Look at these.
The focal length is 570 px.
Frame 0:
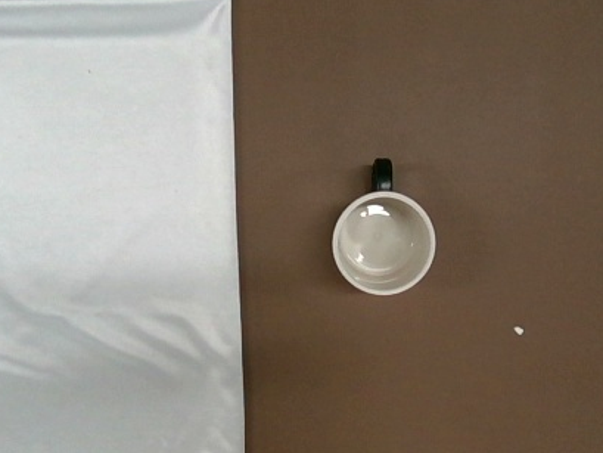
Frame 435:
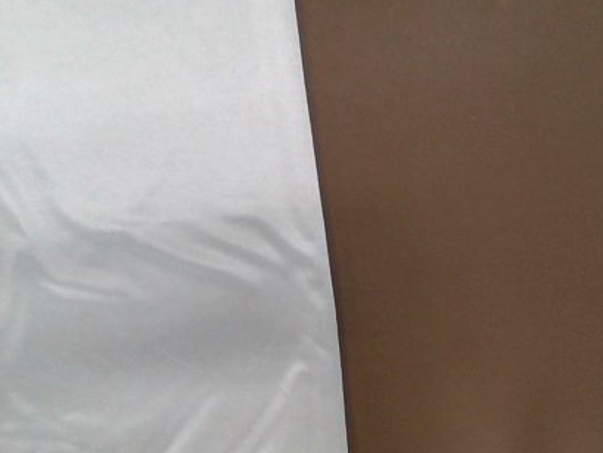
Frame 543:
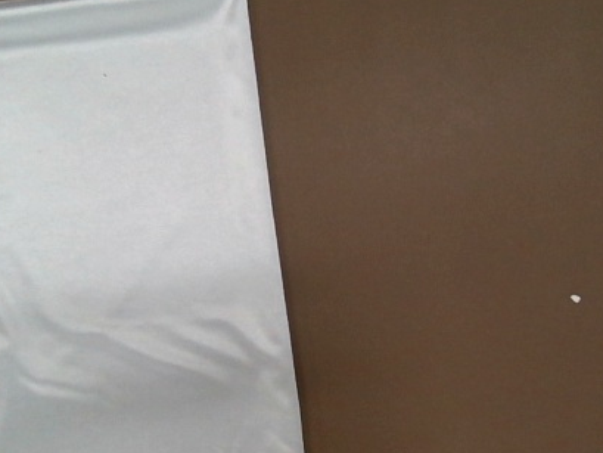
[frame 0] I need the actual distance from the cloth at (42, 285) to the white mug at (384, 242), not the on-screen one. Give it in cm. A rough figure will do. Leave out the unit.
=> 37
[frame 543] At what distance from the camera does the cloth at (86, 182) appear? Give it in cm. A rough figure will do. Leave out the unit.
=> 60
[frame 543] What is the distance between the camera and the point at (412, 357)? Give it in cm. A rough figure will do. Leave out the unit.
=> 59
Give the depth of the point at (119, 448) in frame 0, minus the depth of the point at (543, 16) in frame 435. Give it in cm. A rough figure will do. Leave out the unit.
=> 13
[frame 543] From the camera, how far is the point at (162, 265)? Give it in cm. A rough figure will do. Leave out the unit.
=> 60
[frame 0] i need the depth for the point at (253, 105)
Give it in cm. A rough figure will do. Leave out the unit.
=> 61
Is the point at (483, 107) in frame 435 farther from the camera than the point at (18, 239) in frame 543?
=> No
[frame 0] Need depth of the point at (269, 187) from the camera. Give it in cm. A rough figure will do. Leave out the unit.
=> 62
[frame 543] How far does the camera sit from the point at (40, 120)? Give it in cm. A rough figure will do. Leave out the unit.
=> 60
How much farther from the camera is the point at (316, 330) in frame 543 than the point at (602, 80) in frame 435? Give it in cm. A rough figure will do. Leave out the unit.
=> 8
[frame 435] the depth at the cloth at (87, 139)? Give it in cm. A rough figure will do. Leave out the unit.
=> 56
